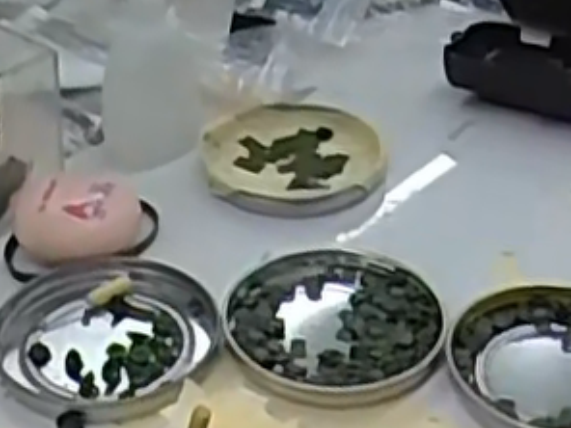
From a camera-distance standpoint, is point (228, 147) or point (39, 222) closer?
point (39, 222)

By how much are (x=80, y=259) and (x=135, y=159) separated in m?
0.10

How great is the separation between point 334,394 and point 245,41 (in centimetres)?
26.8

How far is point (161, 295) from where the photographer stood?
1.494 ft

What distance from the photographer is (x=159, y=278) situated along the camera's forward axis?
459 mm

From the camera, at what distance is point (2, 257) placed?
47.3 cm

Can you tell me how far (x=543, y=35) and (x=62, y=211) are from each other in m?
0.28

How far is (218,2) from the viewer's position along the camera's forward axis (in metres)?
0.65

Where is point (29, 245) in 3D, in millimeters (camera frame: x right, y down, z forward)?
(-99, 12, 467)

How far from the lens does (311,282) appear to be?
466mm

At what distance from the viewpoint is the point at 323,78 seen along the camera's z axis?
0.60m

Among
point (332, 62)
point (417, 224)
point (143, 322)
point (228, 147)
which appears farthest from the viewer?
point (332, 62)

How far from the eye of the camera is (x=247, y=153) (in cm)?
54.4

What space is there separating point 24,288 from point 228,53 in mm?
207

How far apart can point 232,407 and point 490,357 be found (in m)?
0.11

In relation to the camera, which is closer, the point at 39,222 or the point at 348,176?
the point at 39,222

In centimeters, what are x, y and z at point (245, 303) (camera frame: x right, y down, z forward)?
(-1.5, 3.4, 45.6)

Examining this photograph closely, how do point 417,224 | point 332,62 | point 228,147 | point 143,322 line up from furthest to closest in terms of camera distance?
point 332,62
point 228,147
point 417,224
point 143,322

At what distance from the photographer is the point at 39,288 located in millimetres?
455

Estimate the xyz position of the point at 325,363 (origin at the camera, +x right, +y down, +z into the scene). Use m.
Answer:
(0.014, 0.052, 0.423)

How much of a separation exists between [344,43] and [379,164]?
131 millimetres

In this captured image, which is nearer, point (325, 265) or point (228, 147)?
point (325, 265)

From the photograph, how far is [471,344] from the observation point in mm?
432
